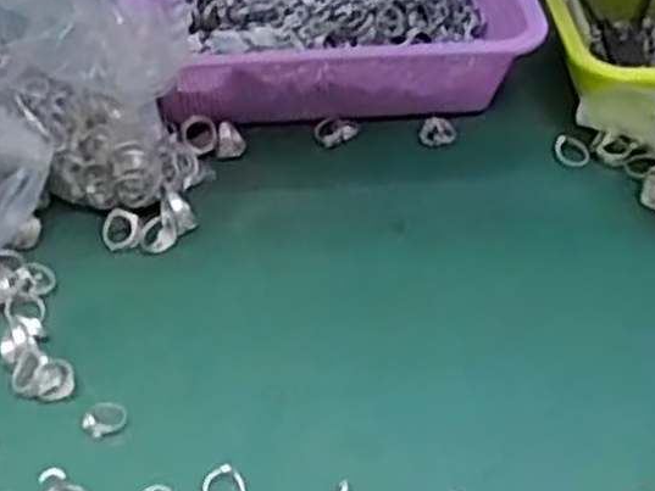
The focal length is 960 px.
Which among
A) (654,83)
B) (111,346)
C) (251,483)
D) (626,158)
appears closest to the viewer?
(251,483)

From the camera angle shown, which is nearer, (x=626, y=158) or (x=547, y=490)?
(x=547, y=490)

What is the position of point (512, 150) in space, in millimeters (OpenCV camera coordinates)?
(133, -69, 705)

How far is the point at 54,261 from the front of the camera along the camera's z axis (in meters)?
0.615

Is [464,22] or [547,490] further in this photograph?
[464,22]

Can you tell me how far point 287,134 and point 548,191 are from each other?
193mm

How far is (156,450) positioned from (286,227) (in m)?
0.187

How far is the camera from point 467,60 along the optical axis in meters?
0.695

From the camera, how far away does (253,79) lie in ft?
2.234

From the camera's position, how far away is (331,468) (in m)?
0.509

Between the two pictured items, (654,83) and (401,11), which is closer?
(654,83)

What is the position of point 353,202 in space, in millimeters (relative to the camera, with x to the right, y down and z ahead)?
(17, -29, 661)

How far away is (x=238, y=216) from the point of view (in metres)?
0.647

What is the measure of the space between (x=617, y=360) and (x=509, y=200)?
0.133m

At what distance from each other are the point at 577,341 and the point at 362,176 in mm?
187

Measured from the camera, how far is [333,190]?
67.0 cm

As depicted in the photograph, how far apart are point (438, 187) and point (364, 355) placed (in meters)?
0.158

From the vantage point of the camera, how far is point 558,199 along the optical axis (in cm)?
67.0

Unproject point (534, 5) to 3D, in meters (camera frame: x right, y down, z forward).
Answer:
(0.150, -0.175, 0.713)

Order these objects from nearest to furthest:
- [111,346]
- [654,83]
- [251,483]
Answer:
[251,483] < [111,346] < [654,83]

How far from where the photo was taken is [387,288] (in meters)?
0.609

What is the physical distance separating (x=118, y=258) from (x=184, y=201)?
58 mm

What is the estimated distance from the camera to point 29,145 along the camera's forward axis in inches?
22.94
